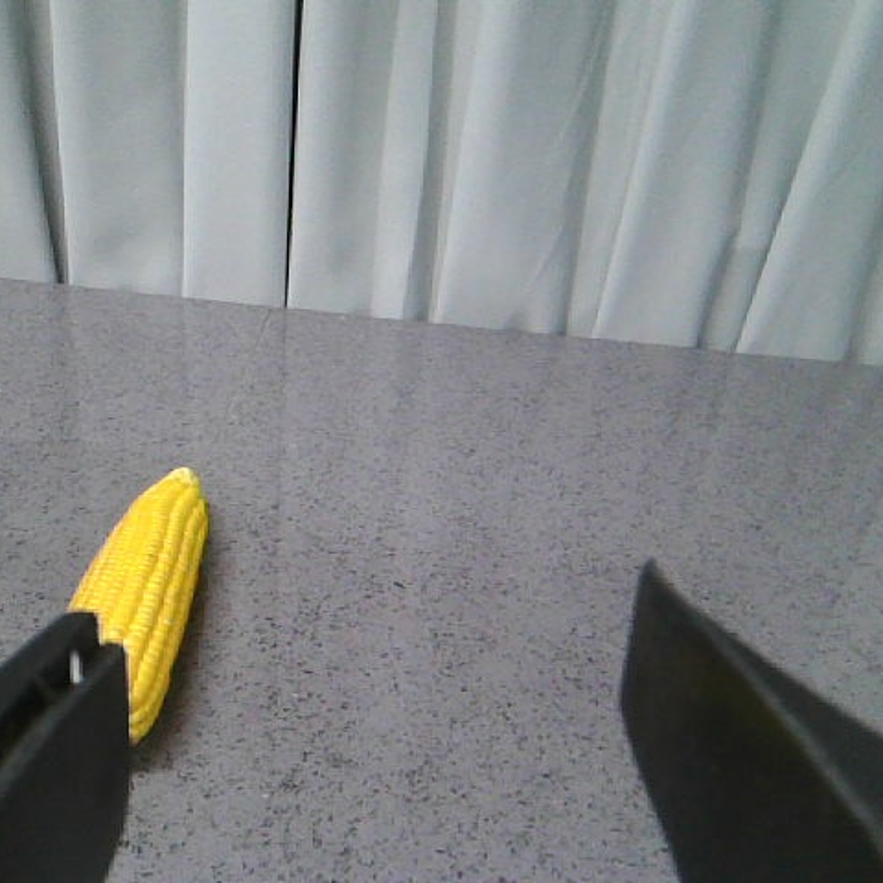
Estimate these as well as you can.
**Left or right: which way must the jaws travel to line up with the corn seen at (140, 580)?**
For the corn seen at (140, 580), it's left.

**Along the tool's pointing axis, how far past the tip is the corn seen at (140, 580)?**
About 9.3 in along the axis.

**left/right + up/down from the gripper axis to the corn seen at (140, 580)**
Go 3.7 in to the left and 5.0 in down.

